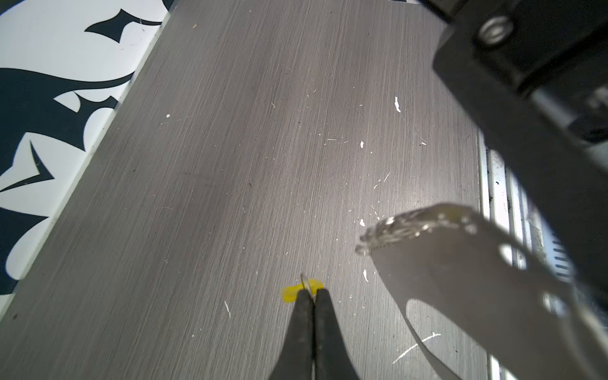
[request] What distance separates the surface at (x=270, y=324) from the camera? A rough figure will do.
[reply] Estimated at 31cm.
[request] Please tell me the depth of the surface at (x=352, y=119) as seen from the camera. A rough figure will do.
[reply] I'd estimate 42cm.
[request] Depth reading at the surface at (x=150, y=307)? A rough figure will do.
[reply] The camera is 32cm from the surface at (x=150, y=307).
